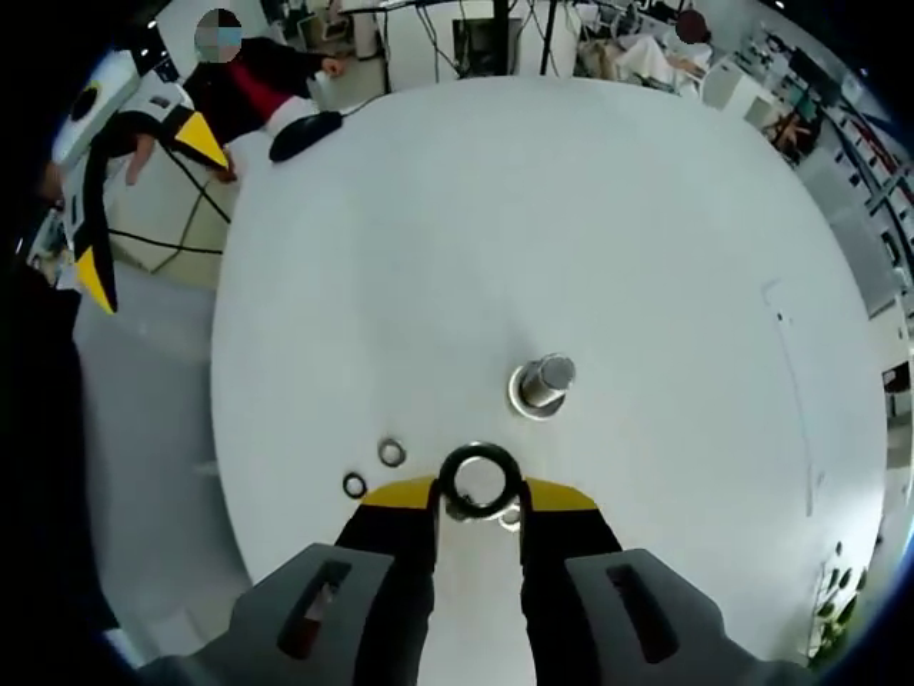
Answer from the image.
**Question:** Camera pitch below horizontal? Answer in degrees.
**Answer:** 72°.

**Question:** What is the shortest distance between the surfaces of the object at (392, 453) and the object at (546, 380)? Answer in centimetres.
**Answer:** 8.1 cm.

